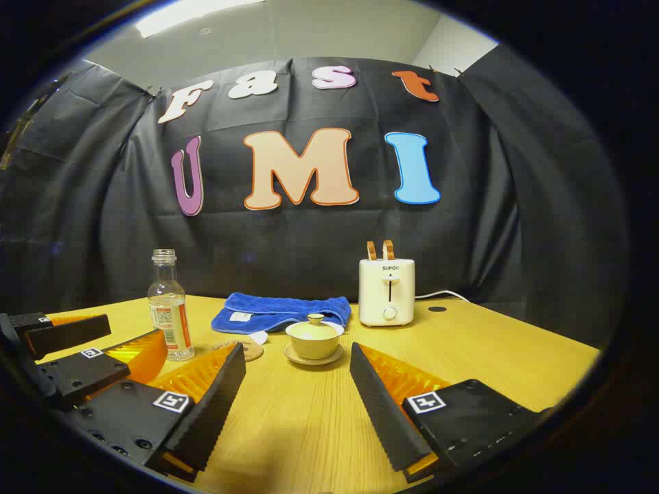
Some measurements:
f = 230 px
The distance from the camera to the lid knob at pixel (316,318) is 12.7 in.
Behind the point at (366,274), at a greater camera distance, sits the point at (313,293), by 8.9 in.
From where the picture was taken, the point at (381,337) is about 16.2 in away.
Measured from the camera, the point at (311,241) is 27.3 in away.
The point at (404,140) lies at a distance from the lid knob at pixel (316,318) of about 28.4 in.
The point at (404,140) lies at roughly 26.2 in from the camera.
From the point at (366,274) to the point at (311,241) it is 10.4 in.
